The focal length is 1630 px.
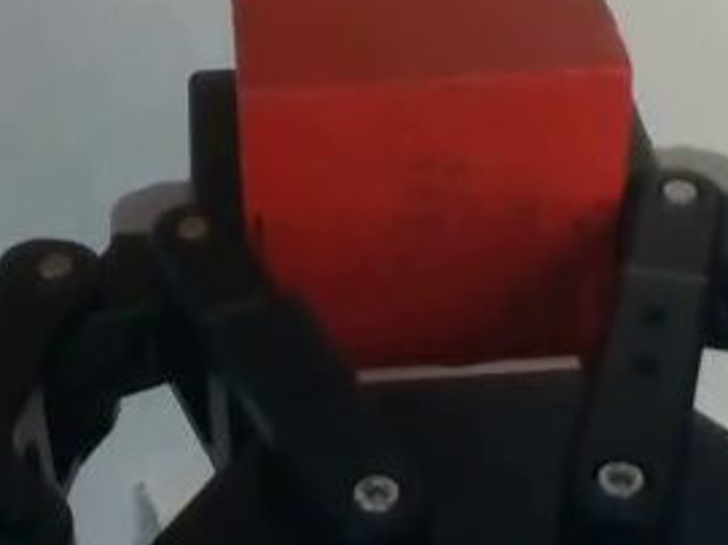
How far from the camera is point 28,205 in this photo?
1.693 ft

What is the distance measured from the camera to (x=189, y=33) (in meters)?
0.490

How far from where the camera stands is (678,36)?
0.519 metres

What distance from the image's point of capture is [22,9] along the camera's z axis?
0.476 m

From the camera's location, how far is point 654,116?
1.756 feet

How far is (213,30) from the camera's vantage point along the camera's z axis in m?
0.490

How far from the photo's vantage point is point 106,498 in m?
0.595

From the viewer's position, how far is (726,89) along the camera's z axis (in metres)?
0.535
